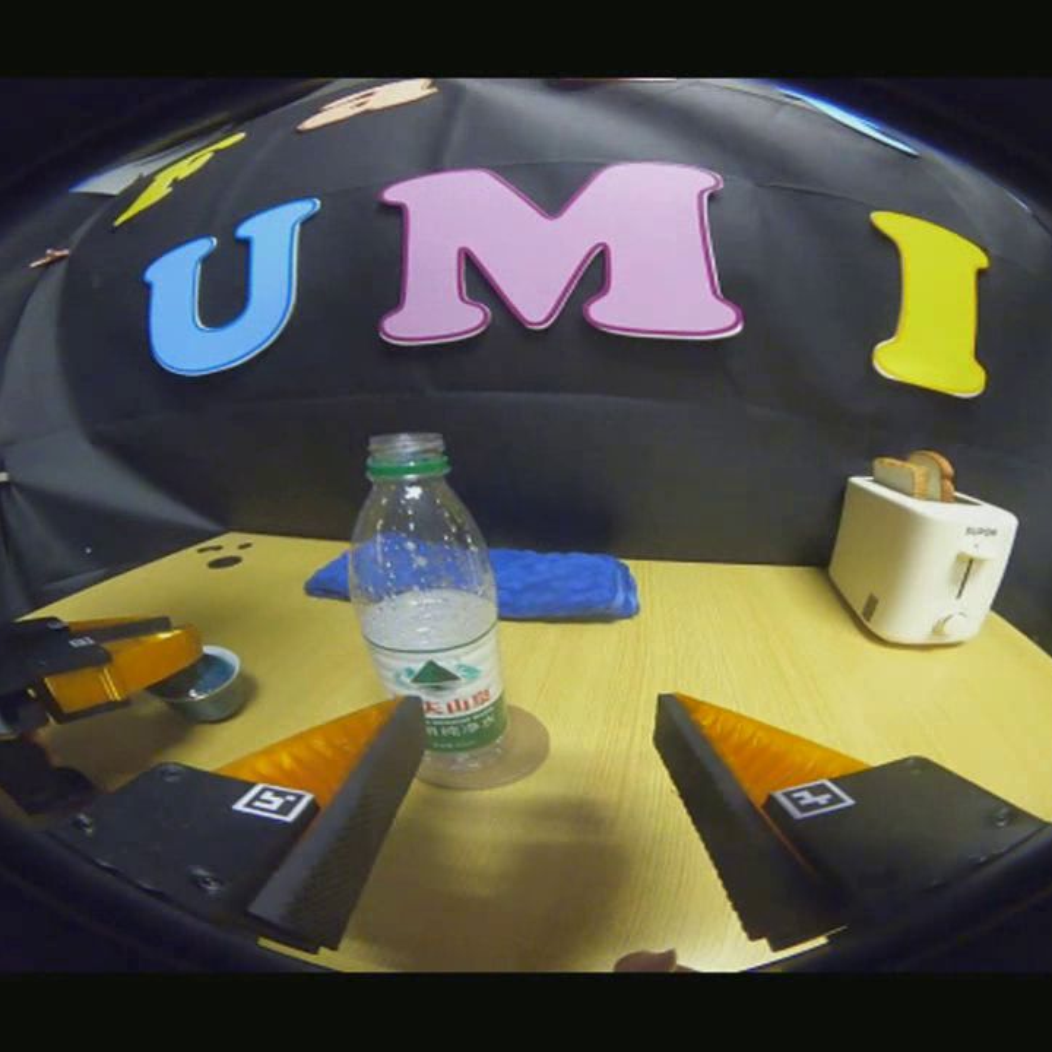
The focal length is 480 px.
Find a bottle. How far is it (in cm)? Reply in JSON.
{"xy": [422, 586], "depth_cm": 19.5}
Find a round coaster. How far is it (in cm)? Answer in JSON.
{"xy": [526, 735], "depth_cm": 30.1}
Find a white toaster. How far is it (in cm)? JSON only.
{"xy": [922, 550], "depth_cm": 32.2}
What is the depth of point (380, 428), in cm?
57.3
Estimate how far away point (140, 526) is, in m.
0.663
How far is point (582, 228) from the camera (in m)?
0.400
